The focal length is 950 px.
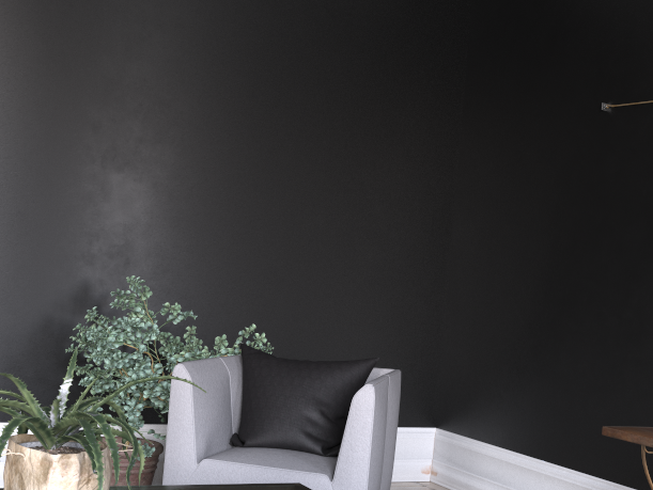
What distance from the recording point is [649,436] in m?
3.22

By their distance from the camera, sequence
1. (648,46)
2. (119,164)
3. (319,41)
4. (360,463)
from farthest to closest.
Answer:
(319,41) → (119,164) → (648,46) → (360,463)

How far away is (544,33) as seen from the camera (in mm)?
5270

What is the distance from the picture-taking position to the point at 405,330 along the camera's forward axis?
18.9 feet

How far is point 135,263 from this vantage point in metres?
5.04

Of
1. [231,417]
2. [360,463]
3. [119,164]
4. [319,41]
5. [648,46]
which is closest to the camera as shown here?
[360,463]

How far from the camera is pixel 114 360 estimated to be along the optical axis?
13.5ft

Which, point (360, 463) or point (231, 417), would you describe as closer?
point (360, 463)

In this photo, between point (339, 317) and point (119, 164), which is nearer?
point (119, 164)

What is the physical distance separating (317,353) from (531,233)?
1.40 meters

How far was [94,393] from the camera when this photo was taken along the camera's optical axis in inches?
184

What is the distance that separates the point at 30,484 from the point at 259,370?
207 cm

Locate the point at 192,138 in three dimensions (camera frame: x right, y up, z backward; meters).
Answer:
(-0.72, 0.58, -5.18)

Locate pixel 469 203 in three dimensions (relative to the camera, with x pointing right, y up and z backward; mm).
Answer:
(872, 253, -5765)

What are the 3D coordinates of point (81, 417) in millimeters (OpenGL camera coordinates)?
(-501, -355, -1938)

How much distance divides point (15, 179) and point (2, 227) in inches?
9.8

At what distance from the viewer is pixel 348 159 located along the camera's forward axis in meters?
5.59

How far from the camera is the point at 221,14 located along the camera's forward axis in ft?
17.3

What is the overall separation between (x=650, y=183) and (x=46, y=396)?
316 centimetres

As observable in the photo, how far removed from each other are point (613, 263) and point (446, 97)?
1770mm

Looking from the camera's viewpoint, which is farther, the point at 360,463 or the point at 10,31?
the point at 10,31

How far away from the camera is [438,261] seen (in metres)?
5.86

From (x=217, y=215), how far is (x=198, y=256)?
0.25m
